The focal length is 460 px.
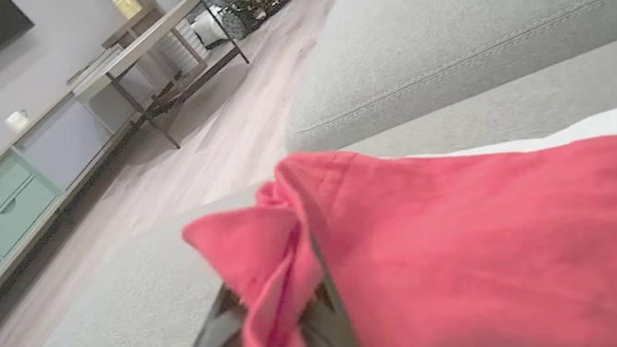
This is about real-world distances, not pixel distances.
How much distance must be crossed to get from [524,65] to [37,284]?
210.1 cm

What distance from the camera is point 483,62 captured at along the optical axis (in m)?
0.458

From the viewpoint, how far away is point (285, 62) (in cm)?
212.5

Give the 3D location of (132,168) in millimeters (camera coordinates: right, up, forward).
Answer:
(-943, 26, 2381)

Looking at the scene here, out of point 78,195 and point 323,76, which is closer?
point 323,76

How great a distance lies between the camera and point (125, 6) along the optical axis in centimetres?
289.7

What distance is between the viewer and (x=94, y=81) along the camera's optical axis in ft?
6.775

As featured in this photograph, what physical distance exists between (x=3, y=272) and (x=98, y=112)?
0.961 metres

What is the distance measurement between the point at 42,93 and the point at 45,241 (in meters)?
0.867

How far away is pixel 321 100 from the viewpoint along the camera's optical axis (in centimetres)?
57.1

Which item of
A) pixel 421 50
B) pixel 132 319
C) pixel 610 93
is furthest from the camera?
pixel 421 50

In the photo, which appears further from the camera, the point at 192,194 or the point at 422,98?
the point at 192,194

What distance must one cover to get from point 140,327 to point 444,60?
14.95 inches

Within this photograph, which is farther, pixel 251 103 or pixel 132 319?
pixel 251 103

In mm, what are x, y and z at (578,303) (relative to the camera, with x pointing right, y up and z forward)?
(64, -31, 110)

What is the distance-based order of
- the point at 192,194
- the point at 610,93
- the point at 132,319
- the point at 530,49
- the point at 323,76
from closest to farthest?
the point at 610,93, the point at 132,319, the point at 530,49, the point at 323,76, the point at 192,194

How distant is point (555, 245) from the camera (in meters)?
0.122

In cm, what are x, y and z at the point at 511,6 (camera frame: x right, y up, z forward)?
(19.0, 15.7, 45.4)

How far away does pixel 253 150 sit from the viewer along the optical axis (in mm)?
1566

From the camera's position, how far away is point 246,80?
2312 millimetres

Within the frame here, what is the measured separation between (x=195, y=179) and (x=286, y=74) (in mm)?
630

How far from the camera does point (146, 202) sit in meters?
1.837

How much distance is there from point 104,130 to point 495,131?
2.529m
